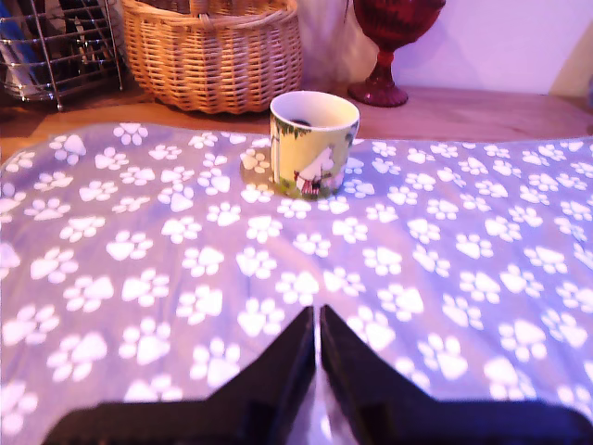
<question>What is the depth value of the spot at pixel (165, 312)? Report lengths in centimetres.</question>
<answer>28.2</answer>
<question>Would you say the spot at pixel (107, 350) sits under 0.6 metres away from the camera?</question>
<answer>yes</answer>
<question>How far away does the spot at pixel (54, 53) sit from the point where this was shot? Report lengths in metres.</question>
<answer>0.484</answer>
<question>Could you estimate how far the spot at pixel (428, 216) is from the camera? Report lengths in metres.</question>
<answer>0.396</answer>
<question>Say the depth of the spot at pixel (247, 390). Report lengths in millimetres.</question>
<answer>80</answer>
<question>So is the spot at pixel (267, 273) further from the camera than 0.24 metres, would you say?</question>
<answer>yes</answer>
